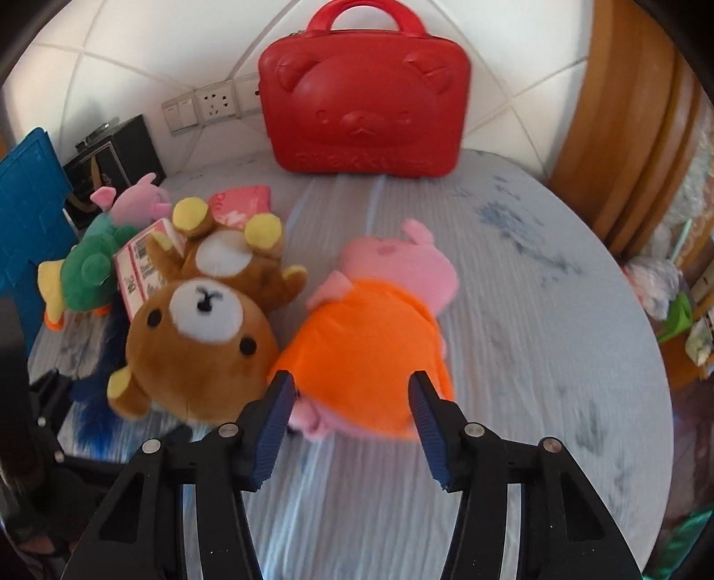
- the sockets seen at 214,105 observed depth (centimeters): 36.8
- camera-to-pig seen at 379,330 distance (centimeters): 16.5
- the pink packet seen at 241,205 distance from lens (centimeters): 29.2
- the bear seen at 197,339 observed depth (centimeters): 14.3
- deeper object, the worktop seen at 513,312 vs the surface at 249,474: worktop seen at 513,312
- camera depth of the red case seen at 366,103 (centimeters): 27.7
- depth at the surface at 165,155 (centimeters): 42.9
